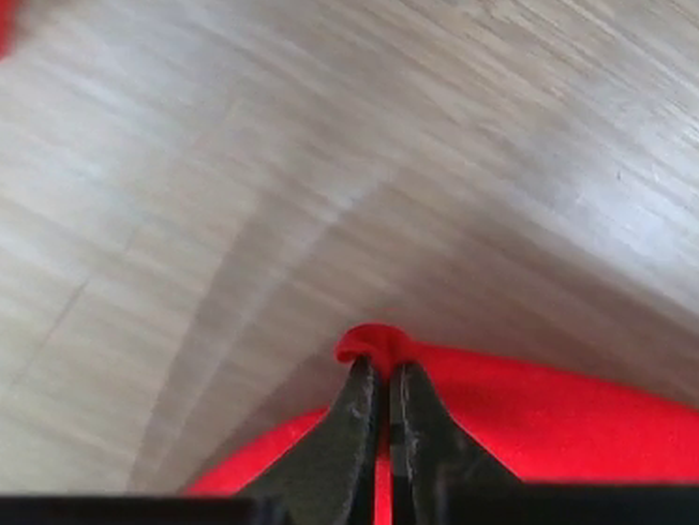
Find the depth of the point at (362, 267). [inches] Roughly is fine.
about 8 inches
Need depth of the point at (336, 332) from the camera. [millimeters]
about 210 millimeters
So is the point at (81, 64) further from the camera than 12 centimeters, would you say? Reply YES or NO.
YES
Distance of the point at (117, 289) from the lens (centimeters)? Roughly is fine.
about 21 centimeters
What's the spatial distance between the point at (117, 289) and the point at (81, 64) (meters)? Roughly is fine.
about 0.06 meters
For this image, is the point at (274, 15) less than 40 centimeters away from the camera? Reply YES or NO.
YES
